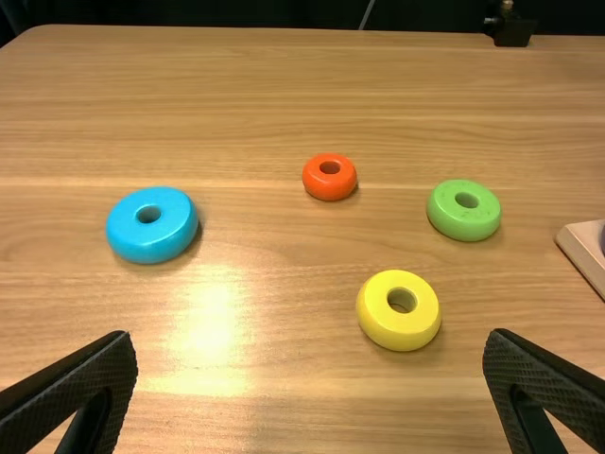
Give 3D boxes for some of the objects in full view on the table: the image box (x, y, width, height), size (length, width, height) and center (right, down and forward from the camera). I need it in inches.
- yellow ring: [356, 270, 85, 81], [1.8, 1.7, 0.8], [2.1, 2.0, 8.5] in
- blue ring: [106, 186, 93, 78], [2.2, 2.2, 0.9], [-4.0, 0.0, 10.1] in

